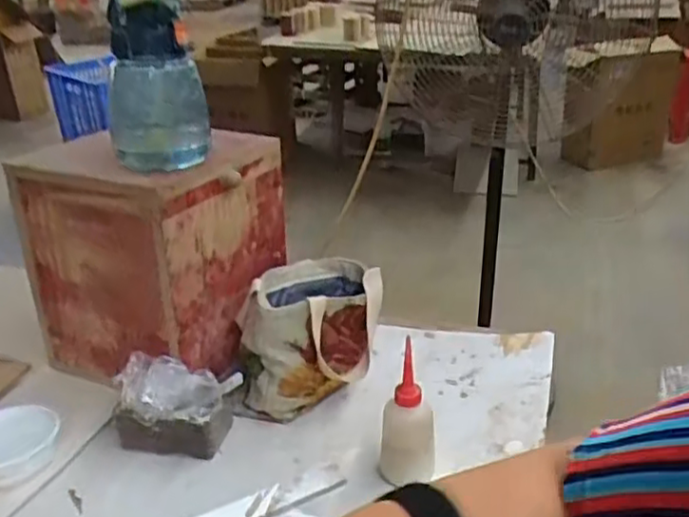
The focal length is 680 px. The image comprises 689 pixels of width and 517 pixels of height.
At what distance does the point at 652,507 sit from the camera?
252mm

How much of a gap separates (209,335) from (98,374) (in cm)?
18.6

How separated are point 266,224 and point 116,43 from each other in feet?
1.043

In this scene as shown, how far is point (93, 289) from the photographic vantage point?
35.25 inches

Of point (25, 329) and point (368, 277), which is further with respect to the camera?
point (25, 329)

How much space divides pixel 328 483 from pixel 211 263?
34.2 centimetres

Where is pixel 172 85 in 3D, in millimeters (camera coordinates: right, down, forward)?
(-196, -198, 794)

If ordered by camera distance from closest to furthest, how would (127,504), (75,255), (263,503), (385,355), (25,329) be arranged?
1. (263,503)
2. (127,504)
3. (75,255)
4. (385,355)
5. (25,329)

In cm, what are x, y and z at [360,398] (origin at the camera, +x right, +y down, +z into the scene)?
(2.3, 19.5, 95.3)

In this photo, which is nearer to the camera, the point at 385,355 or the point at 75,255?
the point at 75,255

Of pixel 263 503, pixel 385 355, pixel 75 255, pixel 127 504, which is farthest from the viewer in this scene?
pixel 385 355

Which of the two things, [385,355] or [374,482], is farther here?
[385,355]

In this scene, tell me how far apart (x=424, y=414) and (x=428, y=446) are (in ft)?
0.114

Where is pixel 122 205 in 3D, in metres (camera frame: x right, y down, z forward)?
(-0.256, -0.061, 0.805)

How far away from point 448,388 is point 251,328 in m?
0.287

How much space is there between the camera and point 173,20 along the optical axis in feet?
2.514

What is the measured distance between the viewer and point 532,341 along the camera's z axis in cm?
99.6

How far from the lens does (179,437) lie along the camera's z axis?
2.701 feet

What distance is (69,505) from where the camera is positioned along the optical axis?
2.521 ft

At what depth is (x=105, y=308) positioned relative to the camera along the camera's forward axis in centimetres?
90.9

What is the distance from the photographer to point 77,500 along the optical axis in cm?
77.3

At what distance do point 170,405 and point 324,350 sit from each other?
0.201 metres

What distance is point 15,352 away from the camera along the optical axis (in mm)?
1360
